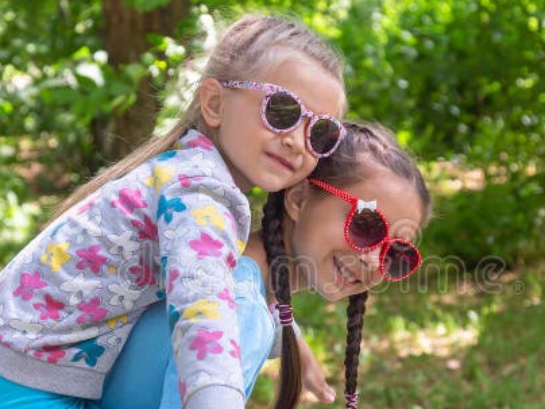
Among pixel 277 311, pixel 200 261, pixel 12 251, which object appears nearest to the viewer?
pixel 200 261

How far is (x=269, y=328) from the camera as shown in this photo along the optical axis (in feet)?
6.81

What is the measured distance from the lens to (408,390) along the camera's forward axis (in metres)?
5.28

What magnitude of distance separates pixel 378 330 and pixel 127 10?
206 cm

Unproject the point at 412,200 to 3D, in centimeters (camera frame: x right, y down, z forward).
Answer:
(28, -1, 239)

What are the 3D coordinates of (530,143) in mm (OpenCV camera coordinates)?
(1626, -383, 7534)

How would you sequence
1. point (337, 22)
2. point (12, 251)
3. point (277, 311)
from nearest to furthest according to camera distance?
point (277, 311)
point (12, 251)
point (337, 22)

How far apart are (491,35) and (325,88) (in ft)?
19.3

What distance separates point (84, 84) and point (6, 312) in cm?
340

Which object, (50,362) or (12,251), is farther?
(12,251)

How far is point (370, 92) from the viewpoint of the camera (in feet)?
26.2

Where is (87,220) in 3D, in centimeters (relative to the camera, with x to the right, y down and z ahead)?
(-31, 3, 206)

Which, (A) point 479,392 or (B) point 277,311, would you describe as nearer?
(B) point 277,311

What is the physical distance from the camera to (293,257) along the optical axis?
236 cm

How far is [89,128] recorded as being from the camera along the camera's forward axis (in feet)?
26.7

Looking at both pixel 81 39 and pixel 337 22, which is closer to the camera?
pixel 81 39

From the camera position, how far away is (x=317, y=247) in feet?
7.69

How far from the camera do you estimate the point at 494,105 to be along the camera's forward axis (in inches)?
333

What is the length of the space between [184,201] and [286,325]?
1.70ft

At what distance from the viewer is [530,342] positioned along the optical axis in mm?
5725

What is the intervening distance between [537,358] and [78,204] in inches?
150

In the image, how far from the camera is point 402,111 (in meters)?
8.09

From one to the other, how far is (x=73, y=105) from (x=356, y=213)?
310 centimetres
